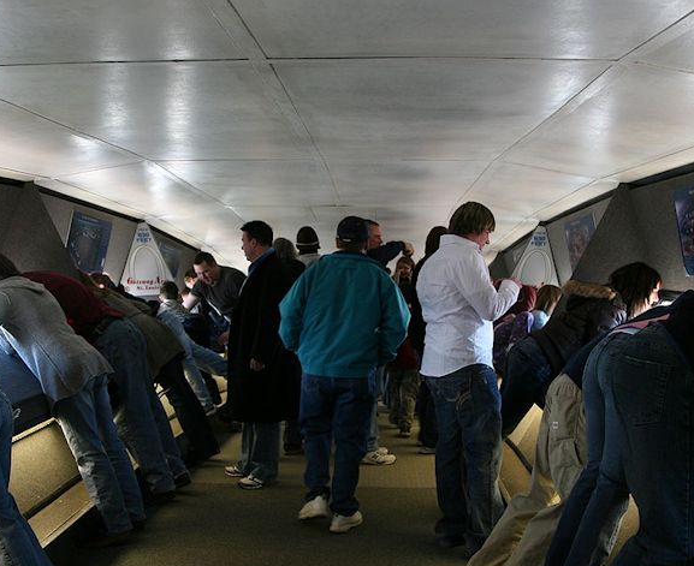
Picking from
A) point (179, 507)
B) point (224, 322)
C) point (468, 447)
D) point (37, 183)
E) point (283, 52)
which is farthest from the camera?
point (224, 322)

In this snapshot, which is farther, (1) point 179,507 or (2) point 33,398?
(1) point 179,507

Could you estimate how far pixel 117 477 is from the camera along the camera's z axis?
4.98m

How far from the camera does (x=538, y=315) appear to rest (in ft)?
24.6

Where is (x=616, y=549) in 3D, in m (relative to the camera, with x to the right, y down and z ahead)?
(1.56, 1.55, 4.52)

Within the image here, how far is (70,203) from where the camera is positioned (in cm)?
809

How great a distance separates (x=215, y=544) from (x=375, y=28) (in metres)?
3.30

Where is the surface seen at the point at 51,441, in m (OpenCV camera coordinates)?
(-2.16, 1.16, 5.61)

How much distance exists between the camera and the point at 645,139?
217 inches

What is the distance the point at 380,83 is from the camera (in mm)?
4368

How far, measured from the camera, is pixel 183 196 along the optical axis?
9.12 metres

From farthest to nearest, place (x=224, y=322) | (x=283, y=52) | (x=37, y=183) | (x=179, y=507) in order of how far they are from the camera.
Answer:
(x=224, y=322) > (x=37, y=183) > (x=179, y=507) > (x=283, y=52)

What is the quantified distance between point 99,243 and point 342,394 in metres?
5.21

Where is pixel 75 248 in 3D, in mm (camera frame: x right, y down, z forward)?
(-2991, -384, 8498)

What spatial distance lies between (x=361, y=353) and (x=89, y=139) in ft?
8.73

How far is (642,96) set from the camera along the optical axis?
4.36 meters

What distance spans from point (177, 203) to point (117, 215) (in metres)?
0.77

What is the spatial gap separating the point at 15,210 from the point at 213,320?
2676 mm

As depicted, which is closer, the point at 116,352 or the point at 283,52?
the point at 283,52

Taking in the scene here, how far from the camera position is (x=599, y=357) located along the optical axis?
321 cm

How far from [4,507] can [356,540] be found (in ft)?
7.80

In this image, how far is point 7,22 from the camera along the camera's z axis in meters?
3.26

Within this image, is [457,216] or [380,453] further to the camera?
[380,453]
